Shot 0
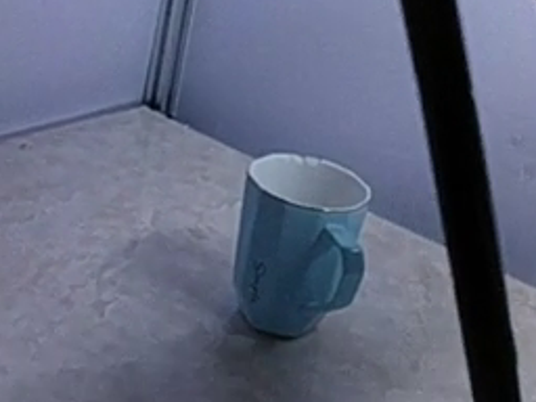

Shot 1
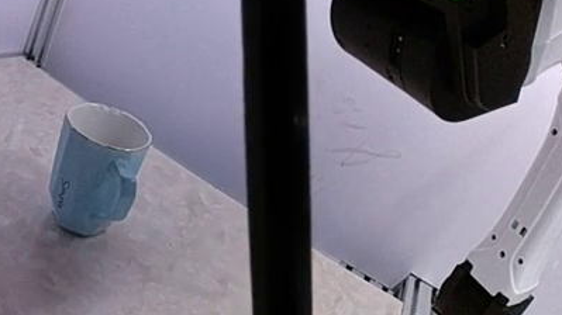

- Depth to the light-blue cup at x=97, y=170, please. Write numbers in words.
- four hundred ten millimetres
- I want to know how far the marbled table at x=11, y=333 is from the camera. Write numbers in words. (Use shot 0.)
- four hundred thirty-one millimetres
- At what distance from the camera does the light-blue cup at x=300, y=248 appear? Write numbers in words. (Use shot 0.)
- four hundred sixty-six millimetres
